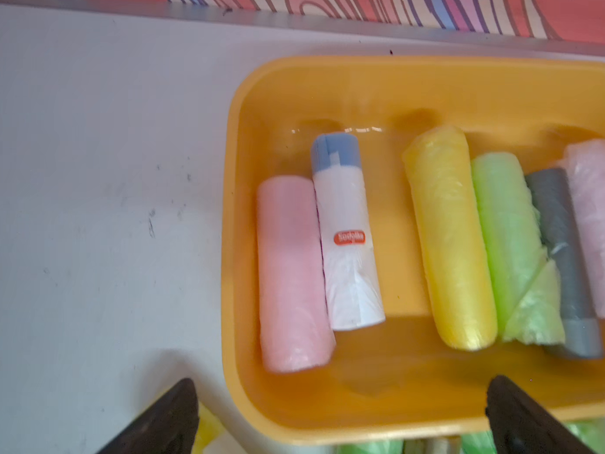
Planning a pinch grasp: is the yellow roll near x=437, y=161 narrower than the 3 inches finger gap? Answer yes or no.
yes

i wonder if the pink roll near x=298, y=337 is wider than 1 inch
Answer yes or no.
yes

How far away does the green roll near x=525, y=274 sit from the point where this was shot (inches)? Round it.
9 inches

Identify whichever of the pink roll near x=298, y=337 and the yellow roll near x=437, y=161 lies farther from the camera.
the yellow roll

